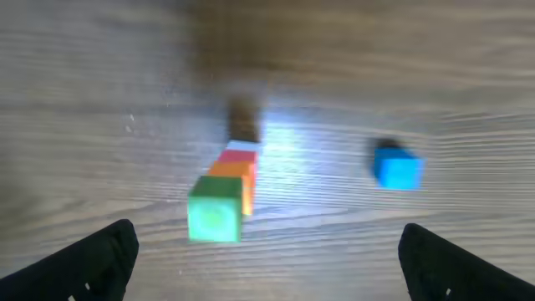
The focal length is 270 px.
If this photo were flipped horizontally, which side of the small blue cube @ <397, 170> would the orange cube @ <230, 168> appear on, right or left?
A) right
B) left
A
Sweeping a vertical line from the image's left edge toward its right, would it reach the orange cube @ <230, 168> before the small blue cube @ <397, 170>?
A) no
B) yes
B
